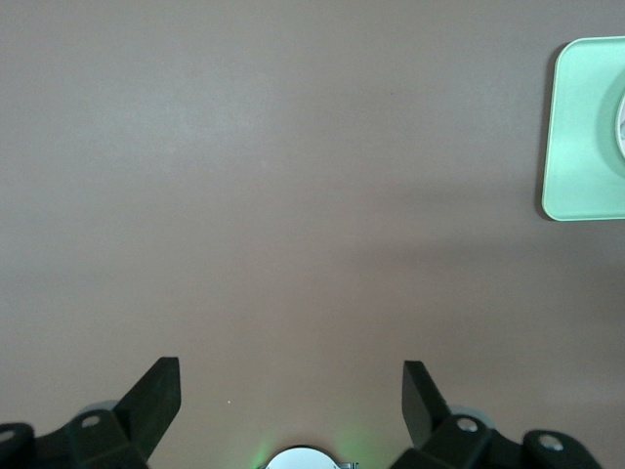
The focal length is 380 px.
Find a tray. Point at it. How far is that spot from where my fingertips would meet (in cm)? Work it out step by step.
Where the fingertips would meet: at (291, 381), depth ≈ 16.4 cm
Tray: at (584, 165), depth ≈ 58.7 cm
Ahead = object depth − fingertip depth = 58.7 − 16.4 = 42.3 cm
Right of the fingertips ≈ 43.1 cm
Down from the fingertips ≈ -17.7 cm
Total distance = √(ahead² + right² + down²) = √(42.3² + 43.1² + (-17.7)²) = 62.9 cm
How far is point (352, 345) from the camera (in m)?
0.663
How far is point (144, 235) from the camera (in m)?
0.621
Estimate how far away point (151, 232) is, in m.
0.619
